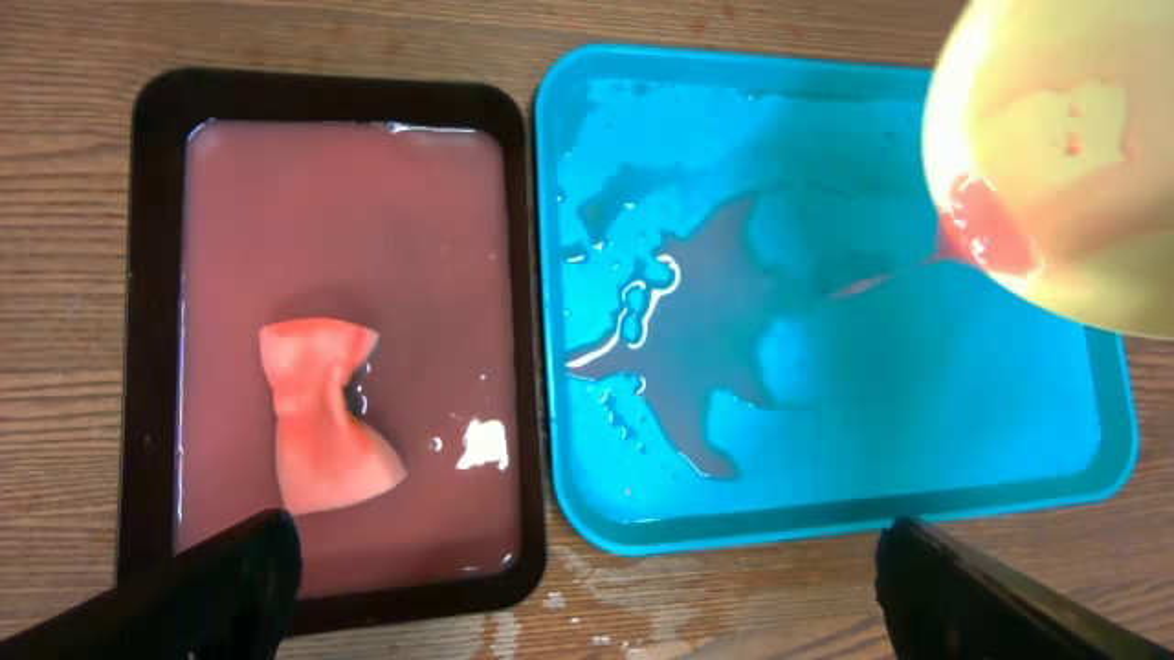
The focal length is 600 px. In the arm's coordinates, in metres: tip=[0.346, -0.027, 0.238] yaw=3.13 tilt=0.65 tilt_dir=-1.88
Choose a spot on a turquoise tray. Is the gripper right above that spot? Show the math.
Turquoise tray: pixel (828, 422)
Where the gripper would land: (488, 461)
Offset right in the image ≈ 0.211 m
Offset up in the image ≈ 0.023 m
Image right, in the arm's axes = (cos(yaw), sin(yaw)) = (cos(3.13), sin(3.13)) = (-1.000, 0.012)
Image up, in the arm's axes = (-sin(yaw), cos(yaw)) = (-0.012, -1.000)
Move = offset right × image right + offset up × image up = 0.211 × (-1.000, 0.012) + 0.023 × (-0.012, -1.000) = (-0.211, -0.020) m
Target = tip + move = (0.346, -0.027) + (-0.211, -0.020) = (0.135, -0.047) m
Distance to move = √((-0.211)² + (-0.020)²) = 0.212 m
Lined up (within 0.02 m)? 0.212 ≥ 0.02, so no
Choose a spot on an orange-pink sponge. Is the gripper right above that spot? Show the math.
Orange-pink sponge: pixel (331, 437)
Where the gripper would land: (488, 461)
Offset right in the image ≈ -0.077 m
Offset up in the image ≈ 0.012 m
Image right, in the arm's axes = (cos(yaw), sin(yaw)) = (cos(3.13), sin(3.13)) = (-1.000, 0.012)
Image up, in the arm's axes = (-sin(yaw), cos(yaw)) = (-0.012, -1.000)
Move = offset right × image right + offset up × image up = -0.077 × (-1.000, 0.012) + 0.012 × (-0.012, -1.000) = (0.077, -0.013) m
Target = tip + move = (0.346, -0.027) + (0.077, -0.013) = (0.423, -0.040) m
Distance to move = √(0.077² + (-0.013)²) = 0.078 m
Lined up (within 0.02 m)? 0.078 ≥ 0.02, so no
